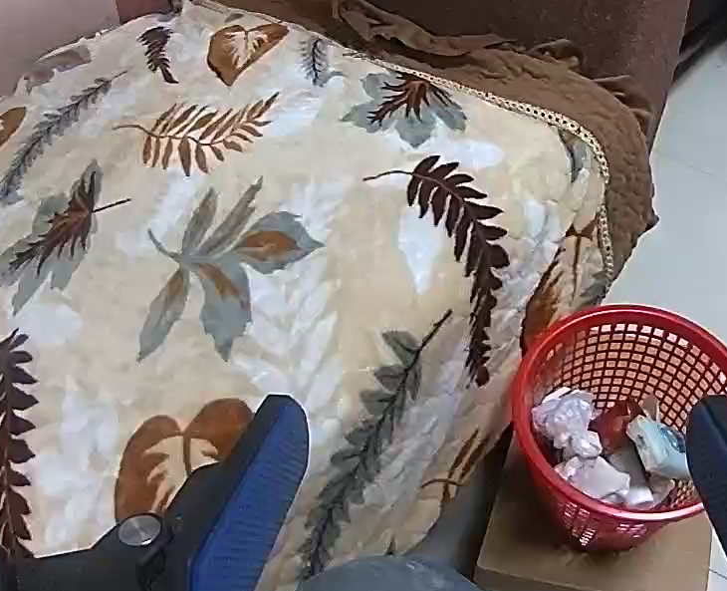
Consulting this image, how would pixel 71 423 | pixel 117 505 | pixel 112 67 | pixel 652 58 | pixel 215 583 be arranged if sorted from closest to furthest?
pixel 215 583 < pixel 117 505 < pixel 71 423 < pixel 652 58 < pixel 112 67

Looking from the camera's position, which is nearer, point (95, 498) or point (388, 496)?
point (95, 498)

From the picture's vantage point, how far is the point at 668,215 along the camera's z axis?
1058 mm

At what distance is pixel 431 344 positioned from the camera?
42.9cm

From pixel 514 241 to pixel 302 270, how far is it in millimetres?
168

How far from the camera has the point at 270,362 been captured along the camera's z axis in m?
0.394

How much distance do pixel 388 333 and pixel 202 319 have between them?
0.130 meters

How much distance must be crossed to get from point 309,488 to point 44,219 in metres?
0.360

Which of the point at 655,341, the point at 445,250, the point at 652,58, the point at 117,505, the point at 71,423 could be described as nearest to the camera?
the point at 117,505

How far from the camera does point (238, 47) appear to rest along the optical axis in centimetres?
70.9

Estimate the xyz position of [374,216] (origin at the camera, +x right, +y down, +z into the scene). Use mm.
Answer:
(8, -60, 468)

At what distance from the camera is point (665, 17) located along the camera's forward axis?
581 mm

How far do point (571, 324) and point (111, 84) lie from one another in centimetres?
60.3

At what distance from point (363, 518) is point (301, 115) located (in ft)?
1.240

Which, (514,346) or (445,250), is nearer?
(445,250)

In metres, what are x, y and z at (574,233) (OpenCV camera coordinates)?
(0.190, -0.055, 0.531)

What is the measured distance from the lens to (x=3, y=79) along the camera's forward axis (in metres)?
0.749

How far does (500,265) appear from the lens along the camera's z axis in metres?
0.465

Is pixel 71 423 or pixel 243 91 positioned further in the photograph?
pixel 243 91

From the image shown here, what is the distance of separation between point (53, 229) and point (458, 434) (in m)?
0.405

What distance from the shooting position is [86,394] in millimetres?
380

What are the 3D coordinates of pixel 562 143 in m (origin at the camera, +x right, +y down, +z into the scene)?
(0.180, -0.140, 0.527)

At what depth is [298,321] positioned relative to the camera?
1.352ft
